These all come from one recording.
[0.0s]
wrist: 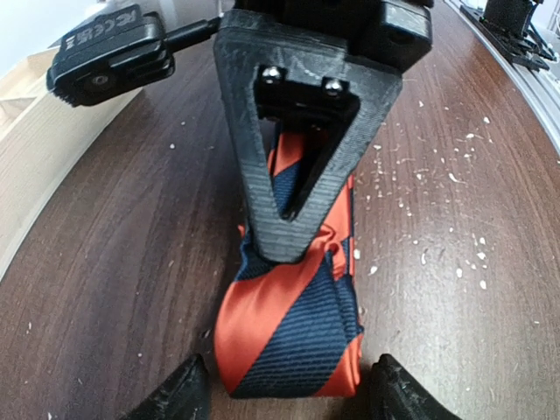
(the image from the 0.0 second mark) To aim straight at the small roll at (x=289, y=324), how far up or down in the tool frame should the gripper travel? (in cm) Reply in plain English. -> Looking through the wrist camera, the vertical separation between the gripper's forward line and the small roll at (x=289, y=324) is 3.0 cm up.
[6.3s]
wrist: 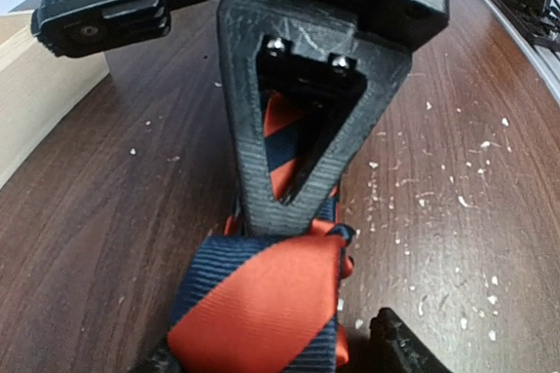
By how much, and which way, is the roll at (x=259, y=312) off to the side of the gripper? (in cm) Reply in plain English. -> Lining my fingers up with the roll at (x=259, y=312) takes a sideways move of 0.7 cm left.
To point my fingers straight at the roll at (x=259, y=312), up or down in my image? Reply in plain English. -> For the fingers to point right at the roll at (x=259, y=312), the wrist-cam view says move up.
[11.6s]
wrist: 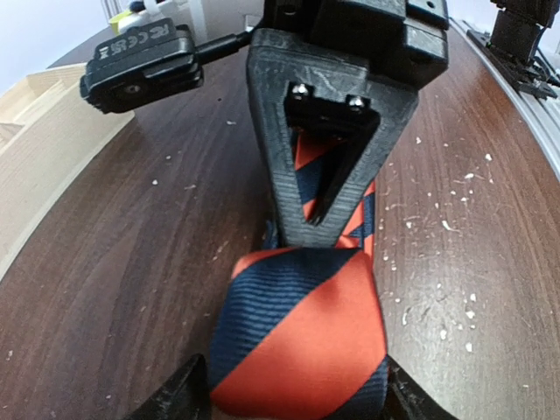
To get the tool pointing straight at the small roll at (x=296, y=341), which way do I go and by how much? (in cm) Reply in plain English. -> The horizontal and vertical correction to target the small roll at (x=296, y=341) is 0.1 cm right and 3.7 cm up.
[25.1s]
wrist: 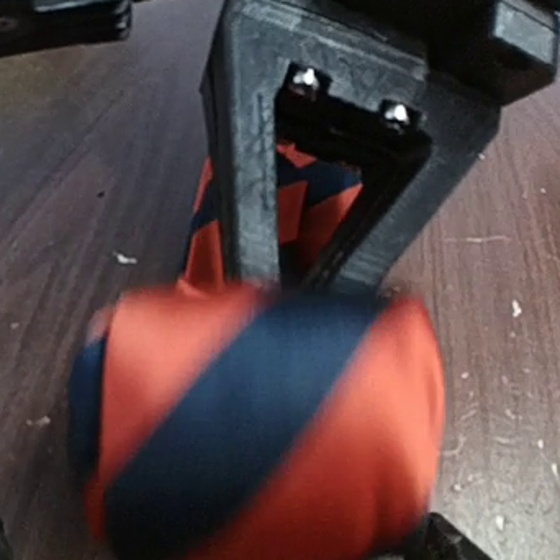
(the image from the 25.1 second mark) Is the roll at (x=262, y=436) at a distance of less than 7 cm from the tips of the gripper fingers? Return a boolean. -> True
